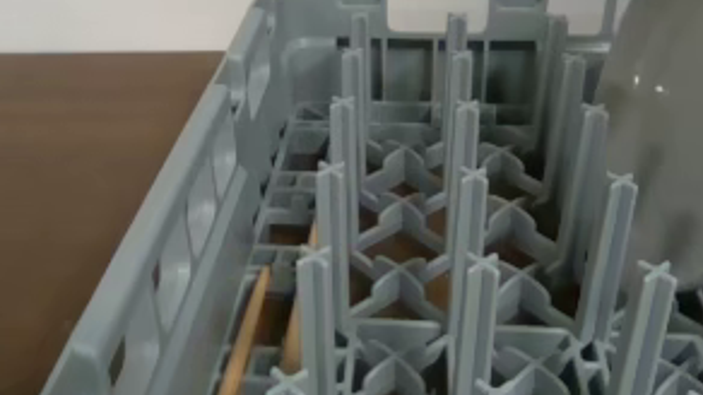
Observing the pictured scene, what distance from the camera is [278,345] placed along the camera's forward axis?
13.60 inches

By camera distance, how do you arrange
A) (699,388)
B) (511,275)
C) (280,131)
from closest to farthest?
(699,388) < (511,275) < (280,131)

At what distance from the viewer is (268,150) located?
43.5cm

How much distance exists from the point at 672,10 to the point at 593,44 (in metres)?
0.107

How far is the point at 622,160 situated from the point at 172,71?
35.9cm

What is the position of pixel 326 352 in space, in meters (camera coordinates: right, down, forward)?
(-0.009, 0.052, 0.267)

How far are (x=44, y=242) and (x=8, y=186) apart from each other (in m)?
0.070

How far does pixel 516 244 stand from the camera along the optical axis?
400 mm

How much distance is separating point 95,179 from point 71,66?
0.181 meters

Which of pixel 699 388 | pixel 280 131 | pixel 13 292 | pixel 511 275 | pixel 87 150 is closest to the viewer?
pixel 699 388

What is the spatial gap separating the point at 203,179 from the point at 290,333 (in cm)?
7.2

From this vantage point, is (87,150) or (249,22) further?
(87,150)

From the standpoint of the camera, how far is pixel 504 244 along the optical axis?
1.308 ft

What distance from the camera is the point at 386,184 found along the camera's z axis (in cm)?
44.4

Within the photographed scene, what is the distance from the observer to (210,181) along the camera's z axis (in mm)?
320

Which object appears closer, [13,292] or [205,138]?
[205,138]

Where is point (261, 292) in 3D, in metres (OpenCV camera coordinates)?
(-0.041, 0.042, 0.353)

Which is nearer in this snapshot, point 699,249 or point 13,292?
point 699,249

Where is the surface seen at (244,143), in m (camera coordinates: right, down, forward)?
(-0.052, -0.026, 0.373)

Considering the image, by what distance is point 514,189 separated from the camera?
17.39 inches

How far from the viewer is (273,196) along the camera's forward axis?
1.393 ft

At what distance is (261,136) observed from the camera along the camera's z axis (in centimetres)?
41.1

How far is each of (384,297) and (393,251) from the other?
0.044 m
